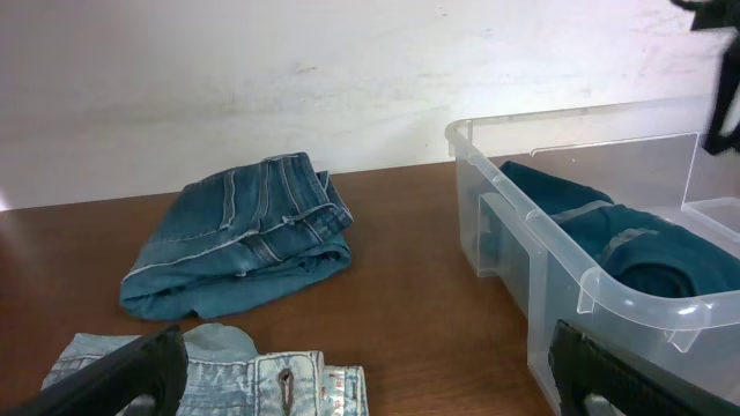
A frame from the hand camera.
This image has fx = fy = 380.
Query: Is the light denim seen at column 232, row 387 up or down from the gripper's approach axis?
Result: down
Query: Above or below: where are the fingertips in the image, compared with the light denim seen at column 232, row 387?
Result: above
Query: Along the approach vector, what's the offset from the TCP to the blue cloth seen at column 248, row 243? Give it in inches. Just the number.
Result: 9.7
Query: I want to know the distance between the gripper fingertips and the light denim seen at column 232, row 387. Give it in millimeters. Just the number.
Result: 192
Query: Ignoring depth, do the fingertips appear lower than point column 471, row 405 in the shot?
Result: no
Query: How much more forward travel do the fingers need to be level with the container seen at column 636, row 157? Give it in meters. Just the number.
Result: 0.331
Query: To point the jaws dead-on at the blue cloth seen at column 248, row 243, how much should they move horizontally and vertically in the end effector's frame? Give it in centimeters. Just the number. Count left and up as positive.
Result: (+12.2, -12.2)
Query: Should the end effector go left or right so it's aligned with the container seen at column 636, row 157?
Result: right
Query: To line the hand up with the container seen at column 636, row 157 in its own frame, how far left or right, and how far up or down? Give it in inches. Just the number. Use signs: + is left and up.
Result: (-11.7, -2.4)
